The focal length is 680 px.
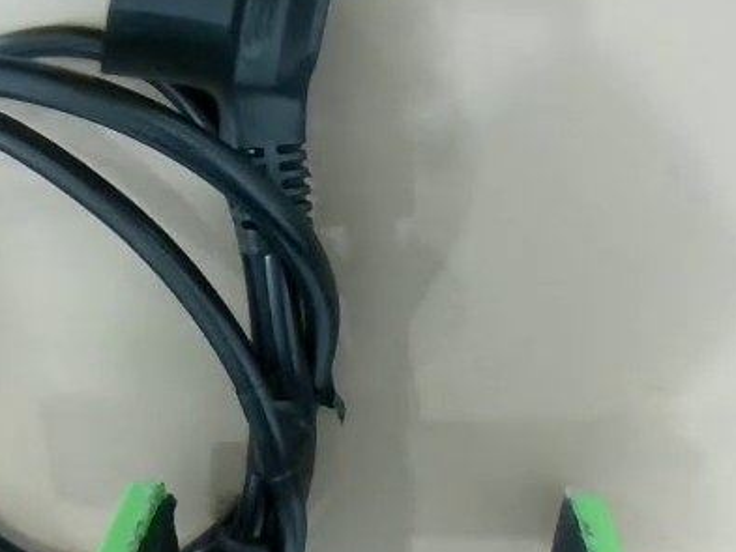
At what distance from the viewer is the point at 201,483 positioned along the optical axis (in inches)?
5.84

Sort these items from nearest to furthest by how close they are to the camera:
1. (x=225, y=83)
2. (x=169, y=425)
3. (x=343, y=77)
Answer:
(x=225, y=83)
(x=343, y=77)
(x=169, y=425)

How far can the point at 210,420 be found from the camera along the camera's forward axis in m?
0.144

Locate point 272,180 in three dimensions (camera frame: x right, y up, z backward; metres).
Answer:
(-0.015, 0.015, -0.107)

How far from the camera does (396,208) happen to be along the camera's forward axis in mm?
128

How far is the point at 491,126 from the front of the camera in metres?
0.122

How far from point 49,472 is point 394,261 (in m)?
0.101

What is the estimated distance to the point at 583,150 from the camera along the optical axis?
0.122 m

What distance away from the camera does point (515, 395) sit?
0.136 metres

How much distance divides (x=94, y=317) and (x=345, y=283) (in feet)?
0.183

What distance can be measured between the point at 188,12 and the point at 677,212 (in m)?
0.095

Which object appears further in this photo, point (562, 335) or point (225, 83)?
point (562, 335)

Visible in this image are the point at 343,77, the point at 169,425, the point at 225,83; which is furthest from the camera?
the point at 169,425

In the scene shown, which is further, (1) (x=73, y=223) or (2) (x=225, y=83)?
(1) (x=73, y=223)

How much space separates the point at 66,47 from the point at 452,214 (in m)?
0.082

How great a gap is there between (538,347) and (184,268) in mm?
70

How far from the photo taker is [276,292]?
11.9 cm

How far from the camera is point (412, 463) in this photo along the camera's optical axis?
142 mm

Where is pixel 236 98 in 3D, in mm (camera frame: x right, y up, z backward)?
(-20, 28, -103)

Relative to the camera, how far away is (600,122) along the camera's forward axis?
0.394 ft

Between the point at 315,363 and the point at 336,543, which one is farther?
the point at 336,543

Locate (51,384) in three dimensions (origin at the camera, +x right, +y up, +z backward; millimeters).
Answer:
(-74, -25, -146)

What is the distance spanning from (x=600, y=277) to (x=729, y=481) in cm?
6.1
